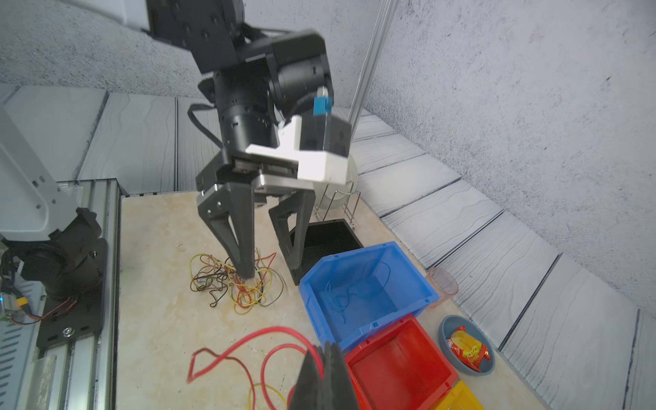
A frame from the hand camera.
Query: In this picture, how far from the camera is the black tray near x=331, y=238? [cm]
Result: About 62.8cm
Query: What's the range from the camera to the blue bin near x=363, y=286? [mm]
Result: About 559mm
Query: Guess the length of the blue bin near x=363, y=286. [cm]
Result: About 24.6cm
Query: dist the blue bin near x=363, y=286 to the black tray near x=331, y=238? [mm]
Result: About 145mm
